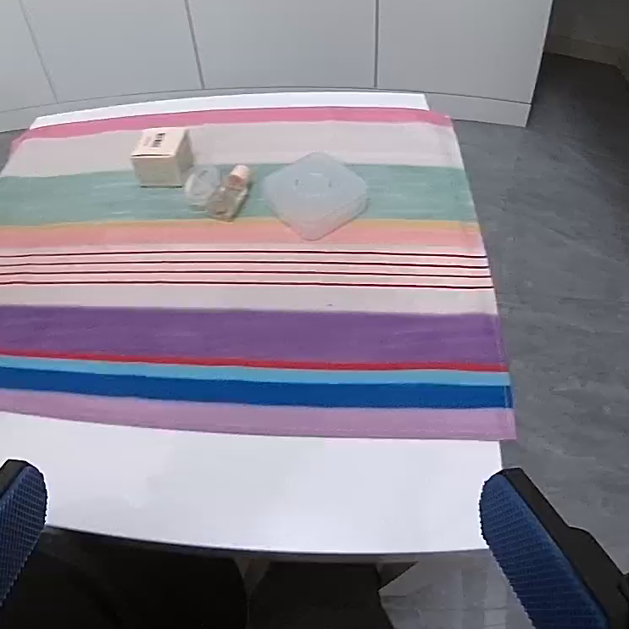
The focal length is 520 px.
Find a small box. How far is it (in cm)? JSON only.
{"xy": [160, 160], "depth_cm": 51.9}
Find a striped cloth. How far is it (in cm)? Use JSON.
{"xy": [89, 298], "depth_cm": 47.1}
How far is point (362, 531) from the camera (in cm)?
33.3
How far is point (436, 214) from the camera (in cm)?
49.0
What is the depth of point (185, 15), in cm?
116.9
